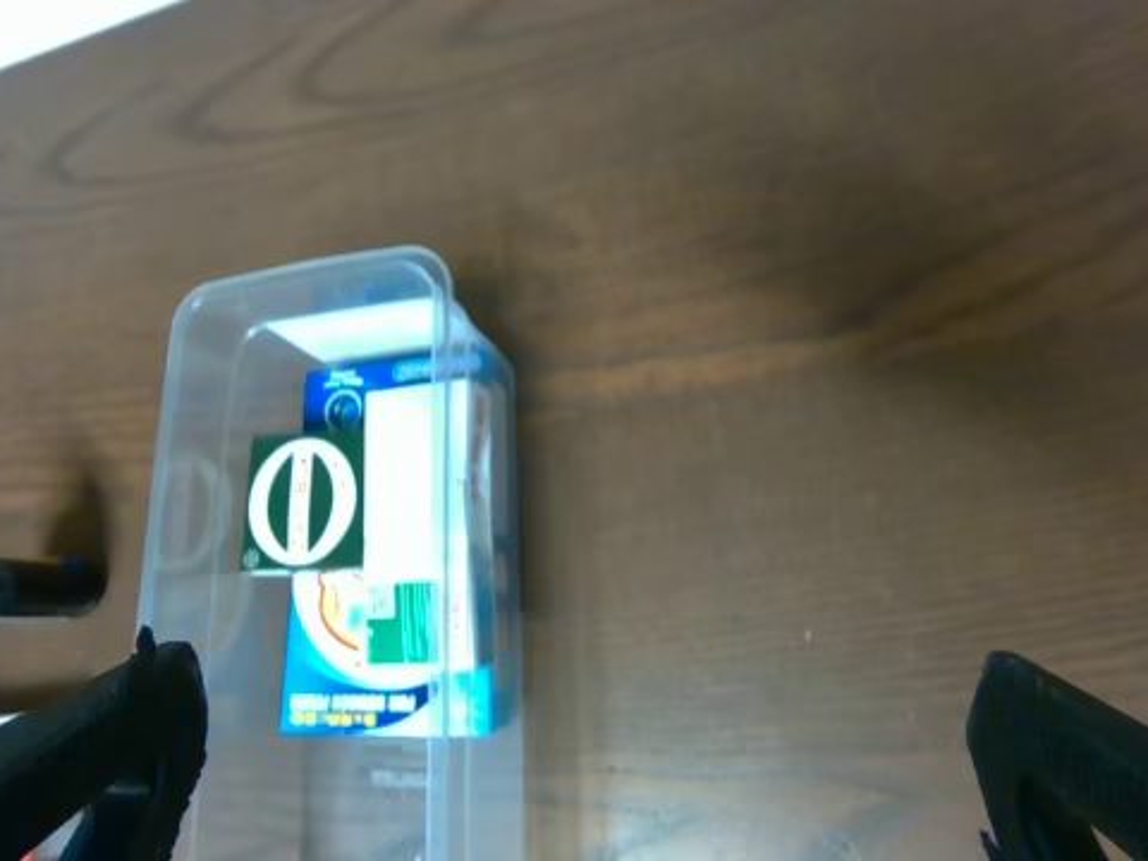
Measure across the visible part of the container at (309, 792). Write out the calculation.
Physical span ~ 15.1 cm
Edge pixels: (145, 562), (516, 552)
Span in pixels = sqrt((516 - 145)**2 + (562 - 552)**2) = 371 px
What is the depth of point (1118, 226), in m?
0.327
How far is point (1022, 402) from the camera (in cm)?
32.2
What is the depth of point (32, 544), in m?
0.455
